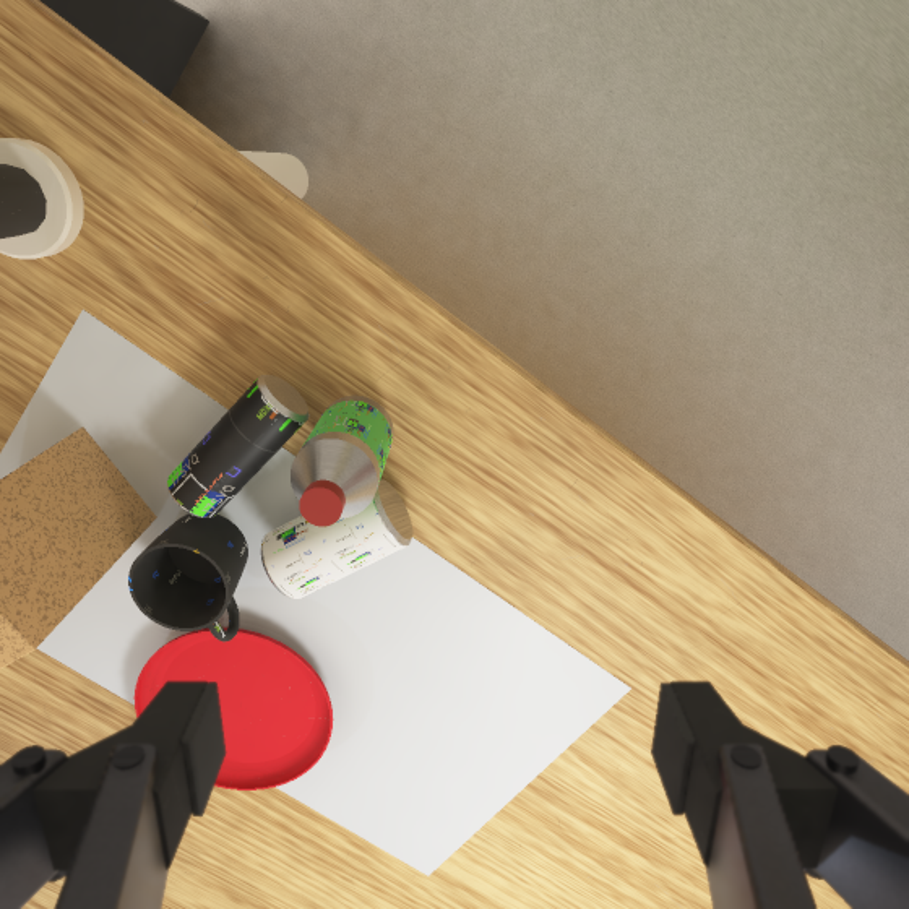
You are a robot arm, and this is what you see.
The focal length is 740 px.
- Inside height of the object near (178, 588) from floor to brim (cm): 7
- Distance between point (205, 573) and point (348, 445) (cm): 26
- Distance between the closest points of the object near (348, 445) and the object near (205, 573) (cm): 11
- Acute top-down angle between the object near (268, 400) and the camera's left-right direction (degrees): 46
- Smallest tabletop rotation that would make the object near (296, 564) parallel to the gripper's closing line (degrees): 30
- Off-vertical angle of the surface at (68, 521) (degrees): 0
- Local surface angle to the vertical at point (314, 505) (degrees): 90
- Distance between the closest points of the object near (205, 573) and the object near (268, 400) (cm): 1
